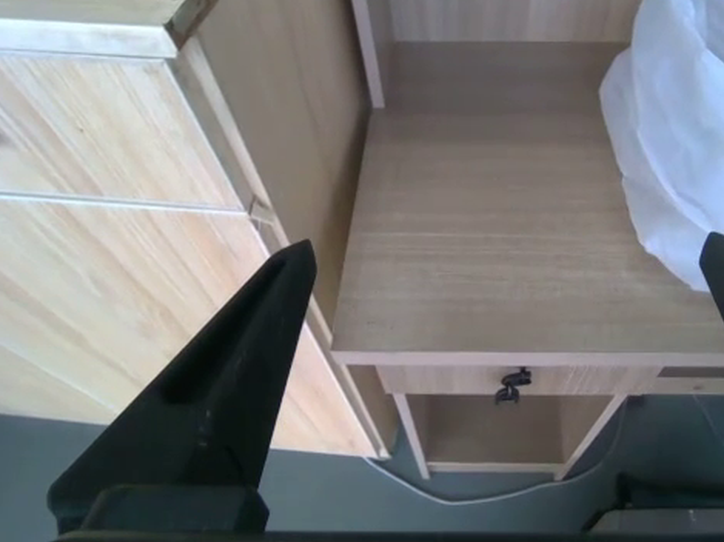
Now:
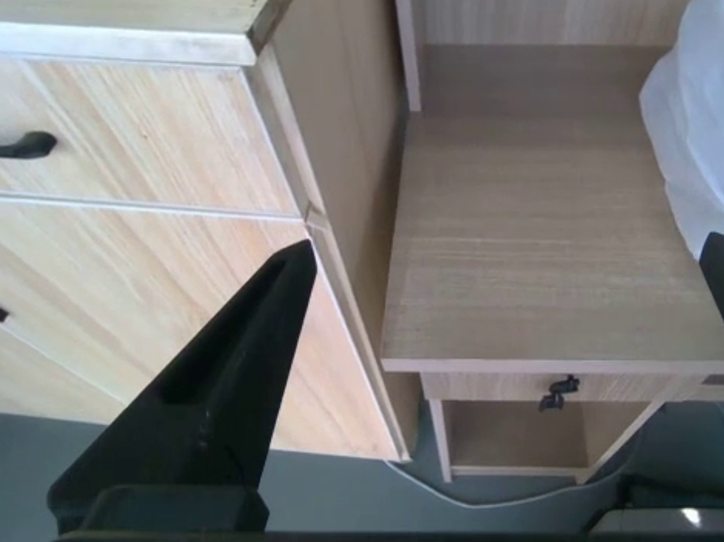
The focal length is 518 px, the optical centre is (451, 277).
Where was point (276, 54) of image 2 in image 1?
[202, 47]
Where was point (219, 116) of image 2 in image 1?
[150, 109]
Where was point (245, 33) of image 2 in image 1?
[164, 25]
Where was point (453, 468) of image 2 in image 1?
[430, 465]
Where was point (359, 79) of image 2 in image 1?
[312, 74]
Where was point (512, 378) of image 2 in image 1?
[466, 371]
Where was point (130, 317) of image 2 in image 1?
[92, 313]
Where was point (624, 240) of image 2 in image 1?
[579, 234]
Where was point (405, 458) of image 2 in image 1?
[383, 454]
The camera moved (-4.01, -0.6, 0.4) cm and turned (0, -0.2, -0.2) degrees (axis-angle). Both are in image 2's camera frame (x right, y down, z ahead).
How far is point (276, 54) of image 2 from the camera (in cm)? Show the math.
Match in image 1: (202, 47)
Lens distortion: small
Without the rotation = (202, 47) rotated by (0, 0.2, 0.2) degrees = (205, 47)
Shift in x = 205 - 276 = -71 px
Pixels from centre = 205 - 451 = -246 px
Depth = (focal length * move right - pixels from centre * move ahead) / shift = (518 * (-4.01) - (-246) * 0.4) / (-71) = (-2077.18 - (-98.4)) / (-71) = -1978.78 / (-71) = 27.9 cm
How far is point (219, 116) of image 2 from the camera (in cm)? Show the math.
Match in image 1: (150, 109)
Lens distortion: small
Without the rotation = (150, 109) rotated by (0, 0.2, 0.2) degrees = (153, 108)
Shift in x = 153 - 219 = -66 px
Pixels from centre = 153 - 451 = -298 px
Depth = (focal length * move right - pixels from centre * move ahead) / shift = (518 * (-4.01) - (-298) * 0.4) / (-66) = (-2077.18 - (-119.2)) / (-66) = -1957.98 / (-66) = 29.7 cm
